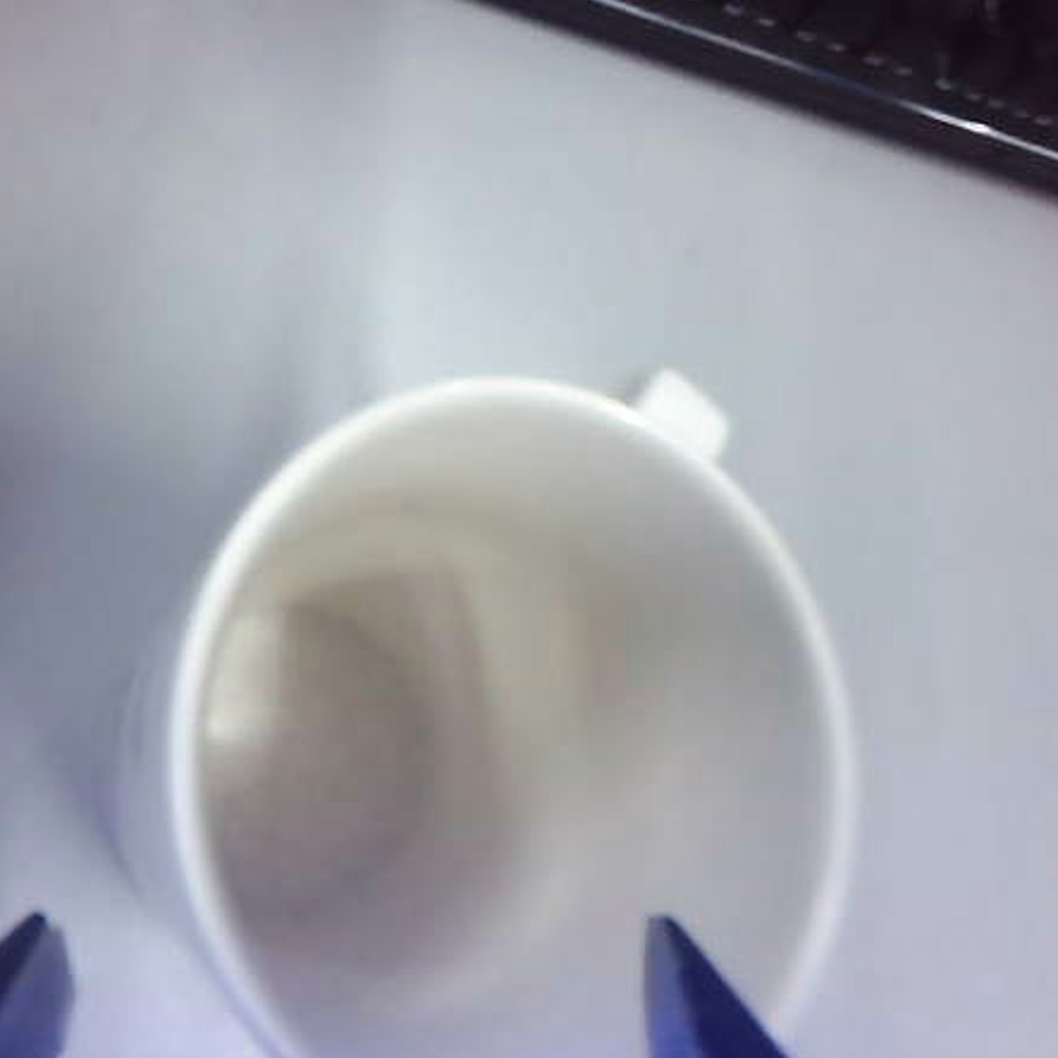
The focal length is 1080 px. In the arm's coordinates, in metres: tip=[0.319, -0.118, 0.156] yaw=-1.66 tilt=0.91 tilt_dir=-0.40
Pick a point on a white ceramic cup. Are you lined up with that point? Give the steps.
White ceramic cup: pixel (347, 806)
Where the gripper would land if lowered vertically: (148, 903)
Gap right in the picture ≈ 0.039 m
Gap up in the picture ≈ 0.020 m
Picture right, in the arm's axes = (cos(yaw), sin(yaw)) = (cos(-1.66), sin(-1.66)) = (-0.089, -0.996)
Picture up, in the arm's axes = (-sin(yaw), cos(yaw)) = (0.996, -0.089)
Move = gap right × picture right + gap up × picture up = 0.039 × (-0.089, -0.996) + 0.020 × (0.996, -0.089) = (0.016, -0.041) m
Target = tip + move = (0.319, -0.118) + (0.016, -0.041) = (0.335, -0.159) m
Length of the move = √(0.016² + (-0.041)²) = 0.044 m
Lined up (within 0.02 m)? 0.044 ≥ 0.02, so no
